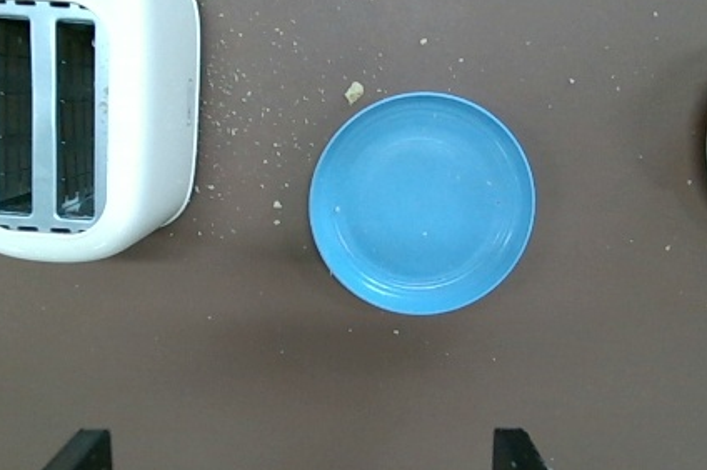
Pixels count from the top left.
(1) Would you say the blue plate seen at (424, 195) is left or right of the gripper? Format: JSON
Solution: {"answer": "right"}
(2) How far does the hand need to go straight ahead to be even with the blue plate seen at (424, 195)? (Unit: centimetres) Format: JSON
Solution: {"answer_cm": 42.3}
